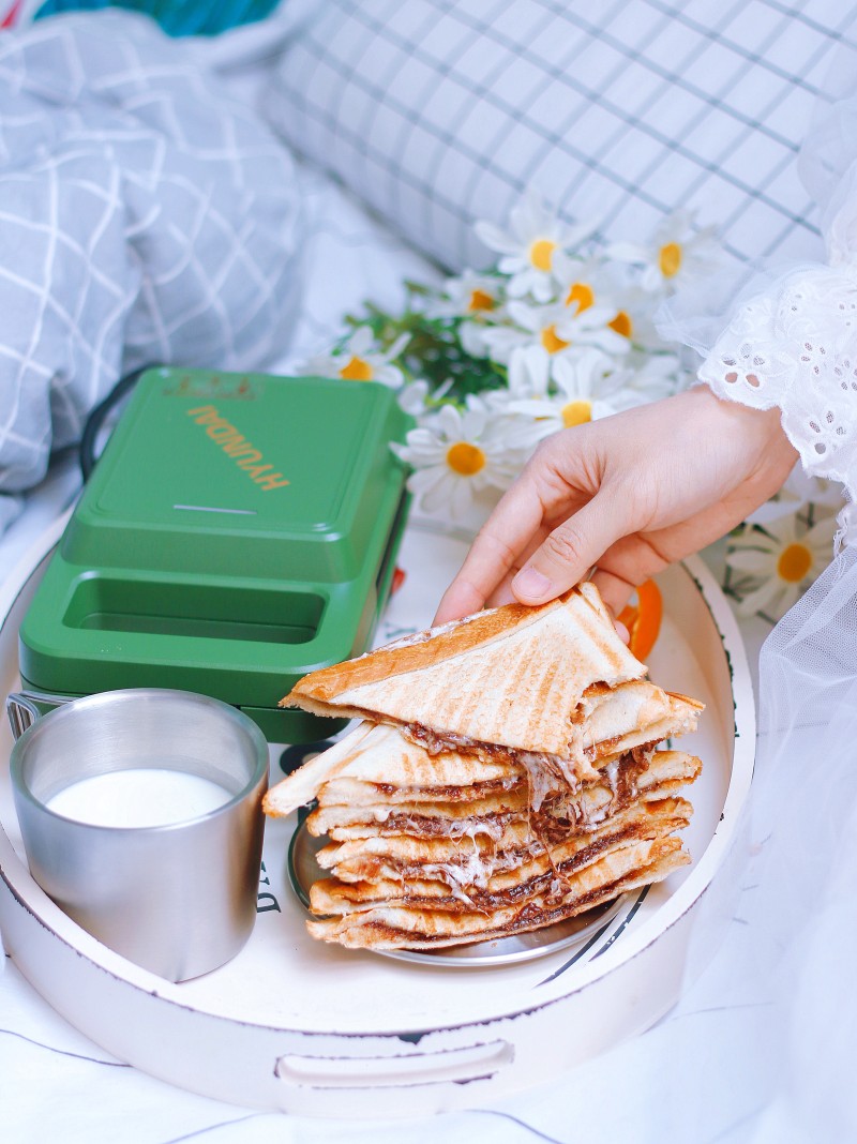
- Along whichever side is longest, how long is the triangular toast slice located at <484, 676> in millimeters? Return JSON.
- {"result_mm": 126}
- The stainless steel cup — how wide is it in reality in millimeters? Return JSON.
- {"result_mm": 87}
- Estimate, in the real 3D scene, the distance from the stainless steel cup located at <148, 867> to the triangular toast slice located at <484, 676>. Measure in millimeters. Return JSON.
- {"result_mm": 137}
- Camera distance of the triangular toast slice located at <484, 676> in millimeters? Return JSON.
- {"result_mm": 615}
